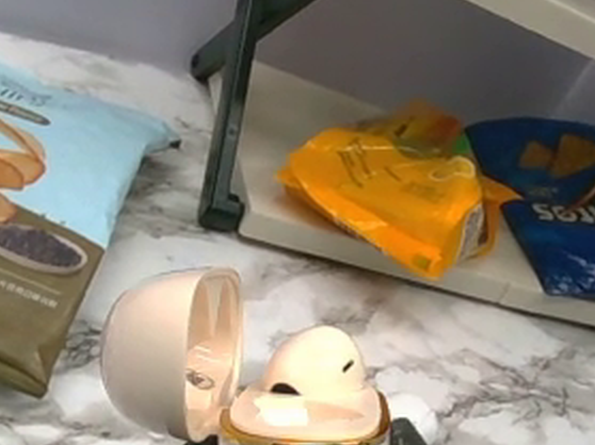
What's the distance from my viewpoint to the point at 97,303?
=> 48.7 centimeters
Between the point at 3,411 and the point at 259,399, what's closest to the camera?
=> The point at 259,399
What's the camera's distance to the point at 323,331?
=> 13.4 centimeters
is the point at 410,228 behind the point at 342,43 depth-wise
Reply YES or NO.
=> NO
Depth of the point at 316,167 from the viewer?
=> 57.8 centimeters
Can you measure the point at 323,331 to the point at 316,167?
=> 44.7 centimeters
